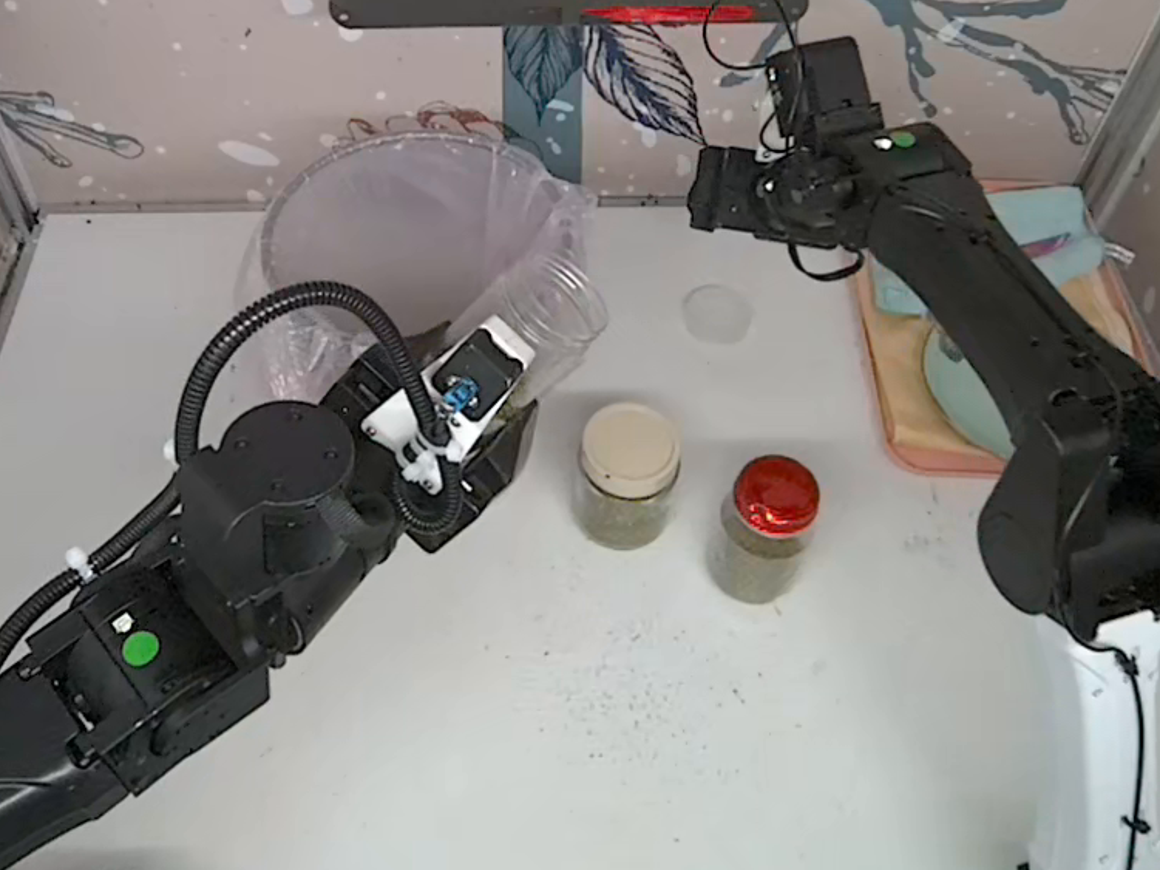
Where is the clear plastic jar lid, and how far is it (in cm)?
(714, 314), 115.4 cm
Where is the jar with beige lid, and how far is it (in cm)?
(629, 458), 90.1 cm
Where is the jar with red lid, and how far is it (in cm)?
(765, 527), 84.9 cm
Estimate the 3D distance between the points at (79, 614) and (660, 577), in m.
0.57
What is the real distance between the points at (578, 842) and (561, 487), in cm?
30.2
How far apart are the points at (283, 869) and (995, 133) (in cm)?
101.2
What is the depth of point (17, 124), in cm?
120.7
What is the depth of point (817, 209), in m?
0.74
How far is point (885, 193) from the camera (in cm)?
69.1
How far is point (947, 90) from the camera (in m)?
1.19
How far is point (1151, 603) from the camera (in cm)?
60.2
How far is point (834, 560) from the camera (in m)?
0.97
